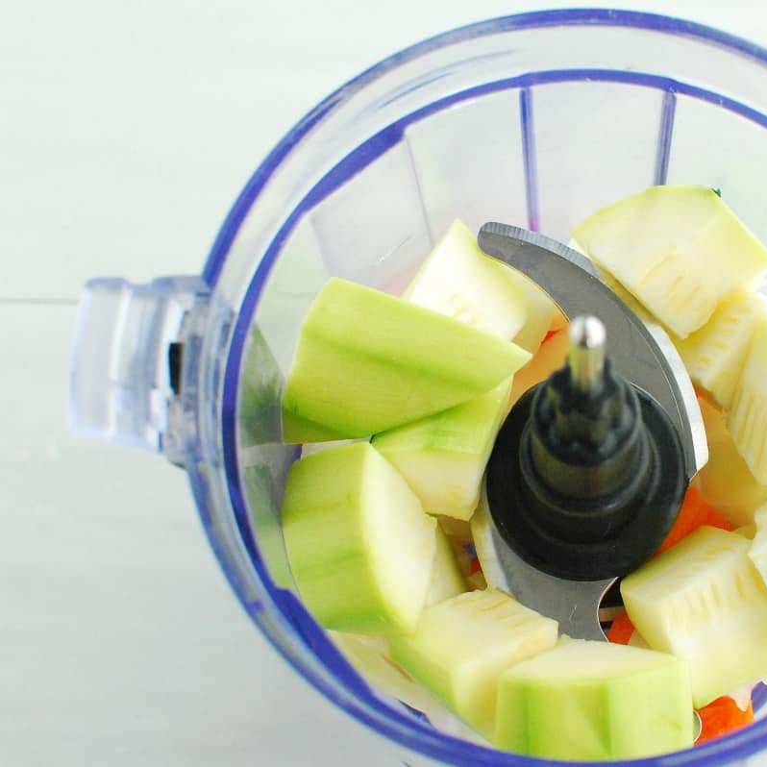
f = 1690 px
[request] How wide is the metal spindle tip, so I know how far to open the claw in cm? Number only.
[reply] 0.5
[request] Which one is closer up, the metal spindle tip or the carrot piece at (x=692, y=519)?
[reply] metal spindle tip
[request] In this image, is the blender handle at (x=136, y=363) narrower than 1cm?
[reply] No
